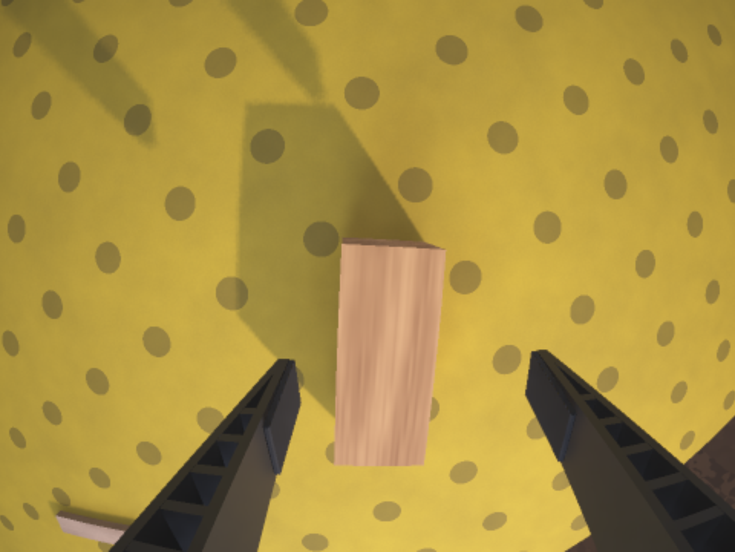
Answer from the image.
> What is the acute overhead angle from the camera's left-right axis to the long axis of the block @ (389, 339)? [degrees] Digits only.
87
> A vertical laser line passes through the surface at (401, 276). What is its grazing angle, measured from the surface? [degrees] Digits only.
90
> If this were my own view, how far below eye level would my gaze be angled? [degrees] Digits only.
81
